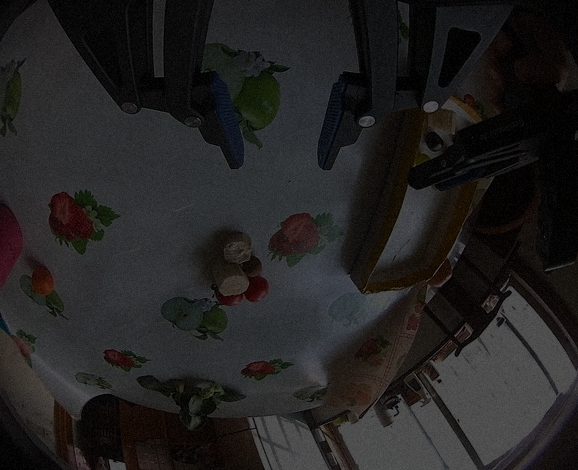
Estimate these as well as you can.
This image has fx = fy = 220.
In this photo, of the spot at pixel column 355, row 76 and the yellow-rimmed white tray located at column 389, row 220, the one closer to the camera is the spot at pixel column 355, row 76.
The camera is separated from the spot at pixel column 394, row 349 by 41.2 cm.
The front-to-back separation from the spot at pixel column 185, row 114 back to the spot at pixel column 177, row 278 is 15.7 cm.
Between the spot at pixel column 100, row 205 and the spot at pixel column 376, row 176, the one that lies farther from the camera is the spot at pixel column 376, row 176.
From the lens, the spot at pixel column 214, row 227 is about 21.3 cm away.
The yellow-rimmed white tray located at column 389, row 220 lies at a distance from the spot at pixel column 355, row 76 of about 20.7 cm.
